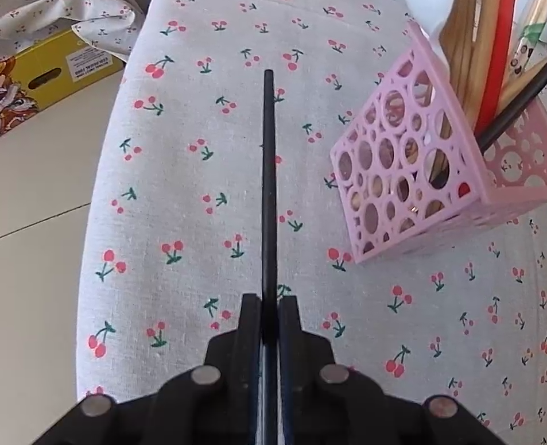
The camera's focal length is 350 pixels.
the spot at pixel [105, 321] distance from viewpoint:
14 cm
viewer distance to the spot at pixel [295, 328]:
10 cm
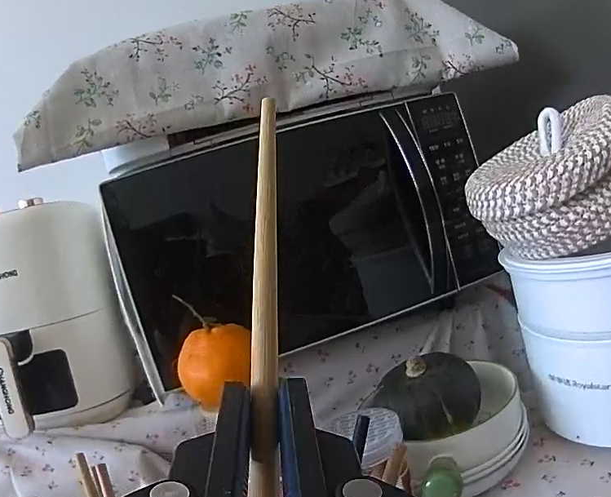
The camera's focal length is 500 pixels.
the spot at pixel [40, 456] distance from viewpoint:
50 cm
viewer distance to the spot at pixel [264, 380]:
12 cm
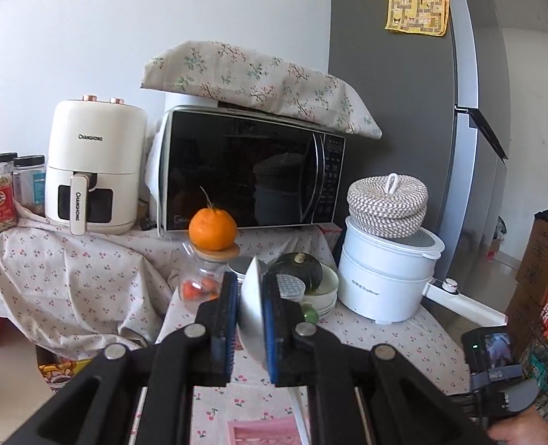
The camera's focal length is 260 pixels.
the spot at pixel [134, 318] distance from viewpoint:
47 cm
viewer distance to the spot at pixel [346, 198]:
83 cm
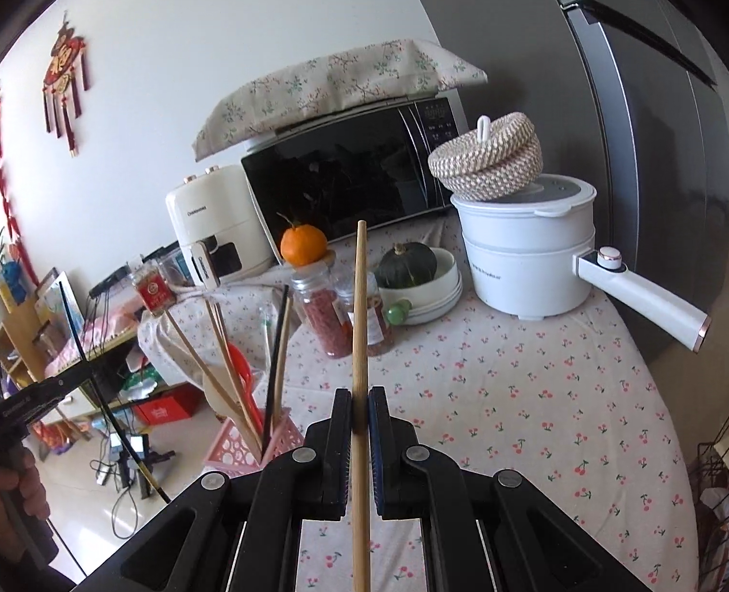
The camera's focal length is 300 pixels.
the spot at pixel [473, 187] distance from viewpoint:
35 cm
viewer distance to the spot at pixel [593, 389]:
26 cm
